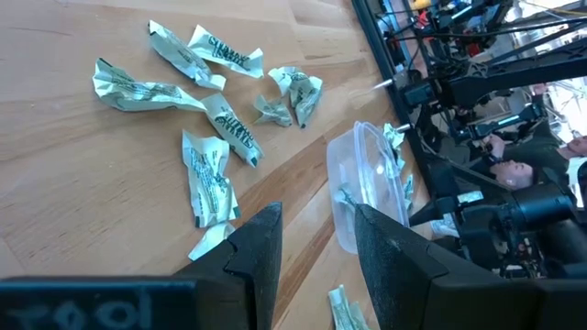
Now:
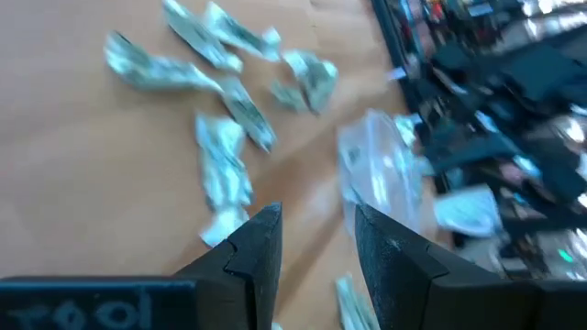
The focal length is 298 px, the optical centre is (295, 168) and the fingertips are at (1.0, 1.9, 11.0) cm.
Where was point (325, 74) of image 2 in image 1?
[310, 87]
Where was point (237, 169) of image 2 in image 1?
[222, 185]
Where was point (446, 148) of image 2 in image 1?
[436, 153]
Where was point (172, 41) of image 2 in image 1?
[156, 62]
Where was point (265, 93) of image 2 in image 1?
[250, 109]
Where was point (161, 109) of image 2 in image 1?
[146, 129]
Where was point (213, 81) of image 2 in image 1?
[197, 100]
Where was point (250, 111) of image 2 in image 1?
[236, 127]
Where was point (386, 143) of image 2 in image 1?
[374, 151]
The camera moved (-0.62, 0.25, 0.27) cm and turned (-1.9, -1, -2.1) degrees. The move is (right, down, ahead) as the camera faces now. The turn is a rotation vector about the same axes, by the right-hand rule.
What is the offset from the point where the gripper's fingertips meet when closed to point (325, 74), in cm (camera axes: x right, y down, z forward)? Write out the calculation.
Match in image 1: (310, 87)
Lens distortion: small
Corrected for the turn = (310, 87) rotated by (1.9, 1, 2.1) degrees = (319, 77)
Parallax in x = 319 − 325 = -6 px, too small to triangulate
Estimated depth ≈ 30.9 cm
Right of the camera = (x − centre x) × depth / focal length = (325 − 295) × 30.9 / 298 = 3.1 cm
Down from the camera = (y − centre y) × depth / focal length = (74 − 168) × 30.9 / 298 = -9.7 cm
From the fingertips = (right, down, depth) − fingertips = (3.1, -9.7, 30.9) − (1.0, 1.9, 11.0) = (2.1, -11.6, 19.9) cm
Between the fingers? no
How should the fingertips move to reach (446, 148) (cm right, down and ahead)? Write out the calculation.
Match in image 1: (436, 153)
Lens distortion: small
Corrected for the turn = (436, 153) rotated by (1.9, 1, 2.1) degrees = (443, 148)
Parallax in x = 443 − 446 = -3 px, too small to triangulate
Estimated depth ≈ 29.4 cm
Right of the camera = (x − centre x) × depth / focal length = (446 − 295) × 29.4 / 298 = 14.9 cm
Down from the camera = (y − centre y) × depth / focal length = (148 − 168) × 29.4 / 298 = -2.0 cm
From the fingertips = (right, down, depth) − fingertips = (14.9, -2.0, 29.4) − (1.0, 1.9, 11.0) = (13.9, -3.9, 18.4) cm
Between the fingers? no
